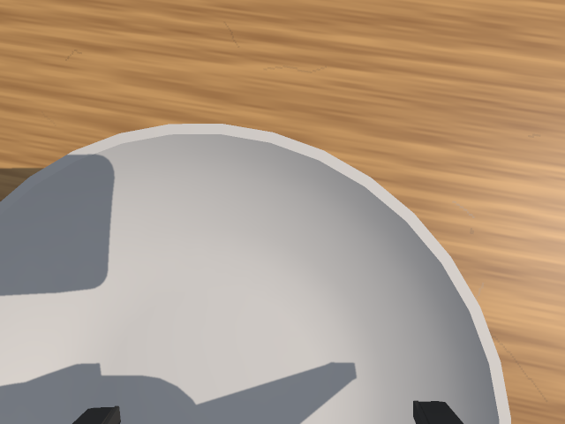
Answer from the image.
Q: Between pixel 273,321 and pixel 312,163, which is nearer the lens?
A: pixel 312,163
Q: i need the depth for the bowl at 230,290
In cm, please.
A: 16.5 centimetres
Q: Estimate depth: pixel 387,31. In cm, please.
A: 16.8 centimetres
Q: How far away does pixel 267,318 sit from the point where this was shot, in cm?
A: 16.4 centimetres
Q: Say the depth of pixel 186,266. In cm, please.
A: 16.7 centimetres
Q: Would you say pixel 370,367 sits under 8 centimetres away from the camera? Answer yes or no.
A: no
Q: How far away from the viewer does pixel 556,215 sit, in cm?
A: 16.0 centimetres
